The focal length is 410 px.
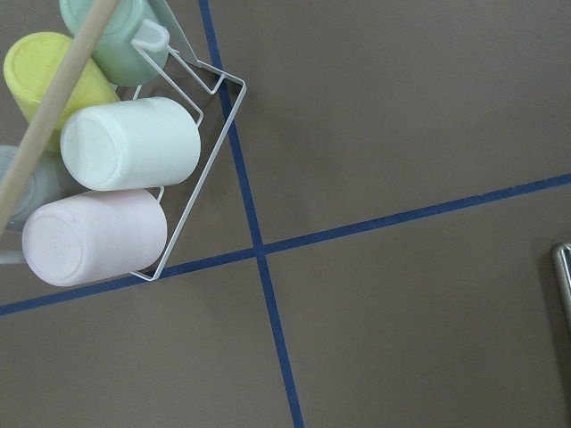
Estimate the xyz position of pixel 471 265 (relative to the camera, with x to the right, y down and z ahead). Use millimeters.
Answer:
(188, 50, 421)

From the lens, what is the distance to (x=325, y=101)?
0.44 m

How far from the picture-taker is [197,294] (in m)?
0.43

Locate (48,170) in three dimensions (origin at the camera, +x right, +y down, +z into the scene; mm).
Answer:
(-170, -33, 296)

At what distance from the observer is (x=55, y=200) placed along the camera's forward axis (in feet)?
0.98

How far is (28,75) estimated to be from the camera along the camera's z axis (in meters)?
0.28

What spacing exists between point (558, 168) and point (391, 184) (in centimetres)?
17.1

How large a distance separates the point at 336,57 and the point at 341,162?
0.371 feet

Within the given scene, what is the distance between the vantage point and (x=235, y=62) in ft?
1.46

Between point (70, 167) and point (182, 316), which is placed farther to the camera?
point (182, 316)

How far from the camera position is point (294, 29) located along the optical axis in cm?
44.4

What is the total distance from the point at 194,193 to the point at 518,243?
0.34 m

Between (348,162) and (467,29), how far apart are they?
7.46 inches

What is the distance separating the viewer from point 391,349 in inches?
16.50

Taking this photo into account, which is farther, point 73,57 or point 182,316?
point 182,316

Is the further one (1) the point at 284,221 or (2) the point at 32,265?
(1) the point at 284,221

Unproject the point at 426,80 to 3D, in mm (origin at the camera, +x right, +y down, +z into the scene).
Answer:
(148, -143, 435)

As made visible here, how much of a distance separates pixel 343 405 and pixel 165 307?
20.6 centimetres

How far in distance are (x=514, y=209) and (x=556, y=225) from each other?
1.76 inches

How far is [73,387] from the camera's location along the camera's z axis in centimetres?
42.8

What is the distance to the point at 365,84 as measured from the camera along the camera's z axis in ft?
1.44
